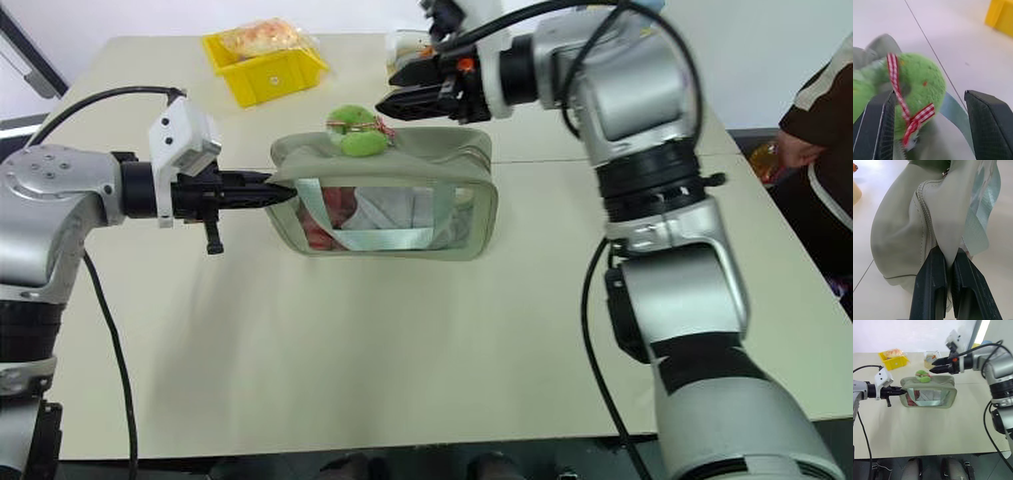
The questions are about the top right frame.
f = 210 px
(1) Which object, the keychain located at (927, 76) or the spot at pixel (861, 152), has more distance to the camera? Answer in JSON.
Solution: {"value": "keychain located at (927, 76)"}
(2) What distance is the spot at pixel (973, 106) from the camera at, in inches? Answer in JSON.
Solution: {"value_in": 3.6}
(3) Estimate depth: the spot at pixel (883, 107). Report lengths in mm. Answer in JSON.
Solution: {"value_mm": 75}
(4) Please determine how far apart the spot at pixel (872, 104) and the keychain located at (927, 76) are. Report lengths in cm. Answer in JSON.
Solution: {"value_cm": 8.8}
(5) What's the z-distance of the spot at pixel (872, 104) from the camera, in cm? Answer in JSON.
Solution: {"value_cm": 7.7}
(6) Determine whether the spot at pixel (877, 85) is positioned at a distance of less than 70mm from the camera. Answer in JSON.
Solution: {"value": false}
